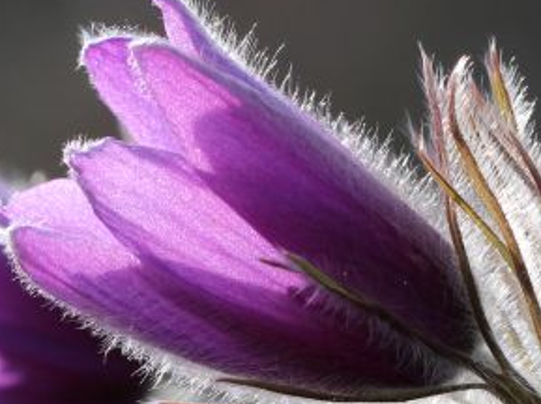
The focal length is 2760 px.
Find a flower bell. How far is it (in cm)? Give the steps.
Location: (238, 229)
Opposite edges: (73, 146), (459, 356)
Span in the image = sqrt((459 - 73)^2 + (356 - 146)^2) = 439 px
Actual span: about 3.4 cm
Depth = focal length * actual span / span in the image = 2760 * 3.4 / 439 = 21.4 cm
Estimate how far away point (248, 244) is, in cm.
21.2
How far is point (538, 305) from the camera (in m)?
0.212
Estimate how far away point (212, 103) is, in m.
0.207
